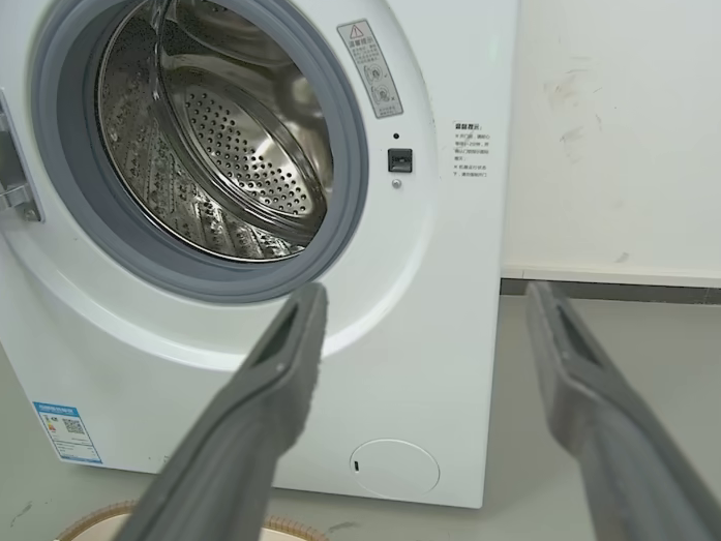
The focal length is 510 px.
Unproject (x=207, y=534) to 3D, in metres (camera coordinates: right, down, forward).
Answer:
(-0.019, 0.033, 0.066)

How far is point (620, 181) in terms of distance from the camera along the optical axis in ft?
3.220

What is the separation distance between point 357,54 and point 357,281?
0.224m

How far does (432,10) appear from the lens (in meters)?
0.390

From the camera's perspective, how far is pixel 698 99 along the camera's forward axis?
2.883 feet

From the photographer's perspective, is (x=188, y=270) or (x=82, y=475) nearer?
(x=188, y=270)

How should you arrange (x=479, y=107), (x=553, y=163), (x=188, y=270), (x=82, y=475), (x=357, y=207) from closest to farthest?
(x=479, y=107) → (x=357, y=207) → (x=188, y=270) → (x=82, y=475) → (x=553, y=163)

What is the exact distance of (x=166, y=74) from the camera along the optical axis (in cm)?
88.8

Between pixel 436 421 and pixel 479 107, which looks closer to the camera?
pixel 479 107

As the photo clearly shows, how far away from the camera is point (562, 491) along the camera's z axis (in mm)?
700

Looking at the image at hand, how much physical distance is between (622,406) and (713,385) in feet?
3.236

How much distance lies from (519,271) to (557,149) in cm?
28.0

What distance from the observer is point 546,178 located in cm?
101.4

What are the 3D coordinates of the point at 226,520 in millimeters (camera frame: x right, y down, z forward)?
(-18, 33, 69)

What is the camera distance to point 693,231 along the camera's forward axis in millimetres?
992

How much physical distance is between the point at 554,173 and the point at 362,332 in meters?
0.655

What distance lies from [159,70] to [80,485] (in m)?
0.664

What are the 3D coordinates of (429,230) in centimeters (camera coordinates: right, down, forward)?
(6.5, -3.9, 48.0)

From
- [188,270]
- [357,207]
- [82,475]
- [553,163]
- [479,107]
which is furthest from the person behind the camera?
[553,163]

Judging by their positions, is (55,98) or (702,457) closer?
(55,98)

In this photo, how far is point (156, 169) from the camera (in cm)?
85.4

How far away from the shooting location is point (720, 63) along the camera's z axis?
0.841m

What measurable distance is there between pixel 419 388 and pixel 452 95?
0.321 metres
